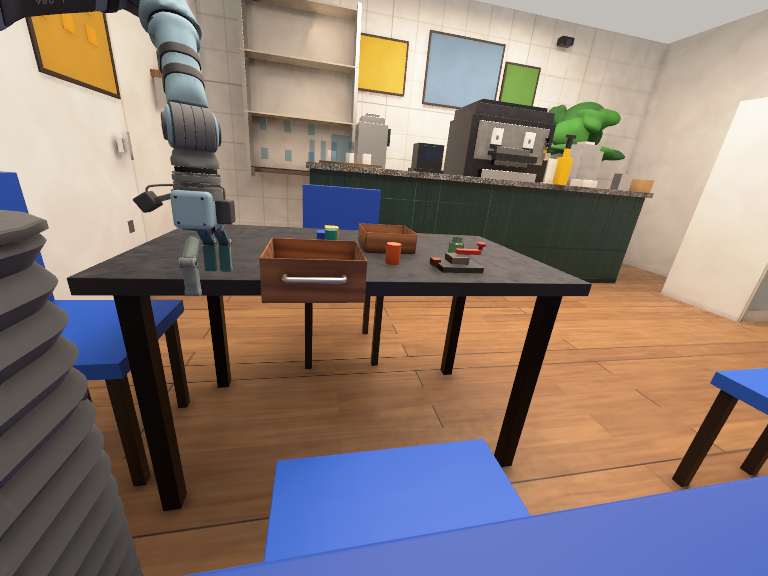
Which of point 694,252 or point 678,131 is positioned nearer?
point 694,252

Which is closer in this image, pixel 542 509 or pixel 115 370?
pixel 115 370

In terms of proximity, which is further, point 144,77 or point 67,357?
point 144,77

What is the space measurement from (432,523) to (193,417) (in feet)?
3.872

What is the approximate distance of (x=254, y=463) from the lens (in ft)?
3.692

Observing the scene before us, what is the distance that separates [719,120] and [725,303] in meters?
2.422

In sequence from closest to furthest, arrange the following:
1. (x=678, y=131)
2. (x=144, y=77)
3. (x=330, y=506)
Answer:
(x=330, y=506) < (x=144, y=77) < (x=678, y=131)

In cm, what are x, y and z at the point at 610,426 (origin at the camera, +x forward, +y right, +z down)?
(145.6, 105.3, 64.4)

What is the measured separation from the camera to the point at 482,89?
13.186ft

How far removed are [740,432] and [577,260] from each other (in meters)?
2.355

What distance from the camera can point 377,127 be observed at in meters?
2.943

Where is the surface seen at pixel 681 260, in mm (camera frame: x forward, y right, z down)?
(3324, 3159, -292)

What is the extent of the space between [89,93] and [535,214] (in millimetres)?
3543

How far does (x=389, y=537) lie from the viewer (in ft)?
1.616

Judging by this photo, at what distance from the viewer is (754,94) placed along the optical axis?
3453 millimetres

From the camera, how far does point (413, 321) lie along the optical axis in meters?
2.328

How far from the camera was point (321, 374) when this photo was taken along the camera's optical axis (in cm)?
164.1

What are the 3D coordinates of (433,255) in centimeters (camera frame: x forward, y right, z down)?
(109.4, 17.3, -11.4)

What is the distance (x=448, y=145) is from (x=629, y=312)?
7.976 ft

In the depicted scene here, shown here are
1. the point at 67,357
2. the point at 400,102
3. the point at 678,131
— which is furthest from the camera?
the point at 678,131

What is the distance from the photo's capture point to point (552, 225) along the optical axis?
333.6 cm

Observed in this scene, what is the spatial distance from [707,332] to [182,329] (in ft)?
13.094

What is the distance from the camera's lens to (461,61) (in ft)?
12.656
